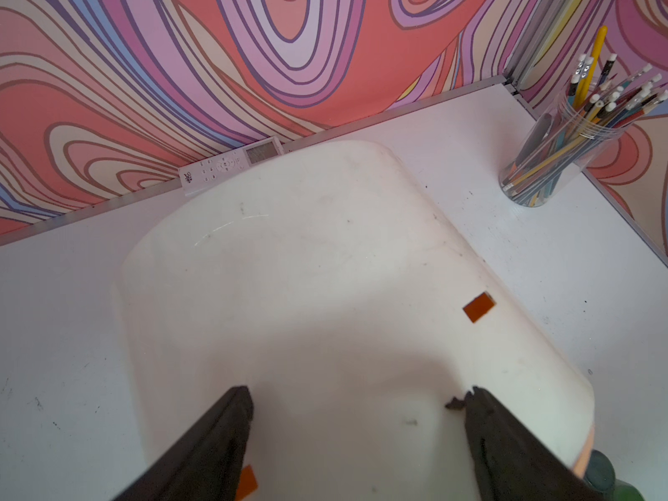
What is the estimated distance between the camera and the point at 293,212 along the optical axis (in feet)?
0.462

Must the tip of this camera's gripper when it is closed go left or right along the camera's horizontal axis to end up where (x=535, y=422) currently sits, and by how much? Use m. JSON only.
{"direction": "right", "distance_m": 0.065}

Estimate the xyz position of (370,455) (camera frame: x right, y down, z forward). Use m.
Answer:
(0.013, 0.066, 0.097)

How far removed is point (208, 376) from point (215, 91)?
0.378 m

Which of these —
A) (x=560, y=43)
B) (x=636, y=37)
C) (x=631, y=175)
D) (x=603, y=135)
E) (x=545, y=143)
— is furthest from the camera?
(x=560, y=43)

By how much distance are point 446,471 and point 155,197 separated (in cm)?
47.4

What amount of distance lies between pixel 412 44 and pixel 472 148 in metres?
0.185

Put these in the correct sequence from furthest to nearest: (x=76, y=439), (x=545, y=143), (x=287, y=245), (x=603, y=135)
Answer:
(x=545, y=143)
(x=76, y=439)
(x=603, y=135)
(x=287, y=245)

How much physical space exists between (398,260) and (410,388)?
0.050m

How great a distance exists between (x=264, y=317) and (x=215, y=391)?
0.105ft

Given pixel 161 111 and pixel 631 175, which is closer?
pixel 161 111

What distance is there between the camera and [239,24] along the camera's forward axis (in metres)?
0.336

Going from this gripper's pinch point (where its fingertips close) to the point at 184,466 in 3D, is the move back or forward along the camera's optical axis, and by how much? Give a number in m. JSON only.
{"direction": "back", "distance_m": 0.027}

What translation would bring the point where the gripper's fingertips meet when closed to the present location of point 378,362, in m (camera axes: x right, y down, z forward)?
(0.010, -0.008, 0.013)

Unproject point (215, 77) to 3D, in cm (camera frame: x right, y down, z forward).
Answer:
(-15.2, -21.0, 37.3)

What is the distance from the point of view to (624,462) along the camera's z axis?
0.287m

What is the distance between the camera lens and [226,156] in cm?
43.7

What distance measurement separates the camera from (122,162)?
414 mm

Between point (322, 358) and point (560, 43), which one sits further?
point (560, 43)

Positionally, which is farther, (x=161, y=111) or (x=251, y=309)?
(x=161, y=111)

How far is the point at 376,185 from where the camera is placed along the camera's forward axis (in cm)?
14.5

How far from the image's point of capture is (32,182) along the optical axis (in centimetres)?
39.1

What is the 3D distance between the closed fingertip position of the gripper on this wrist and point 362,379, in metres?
0.012

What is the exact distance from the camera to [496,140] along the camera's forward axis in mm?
467

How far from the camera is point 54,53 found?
302 millimetres

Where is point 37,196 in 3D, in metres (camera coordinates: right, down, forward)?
(-0.394, -0.068, 0.408)
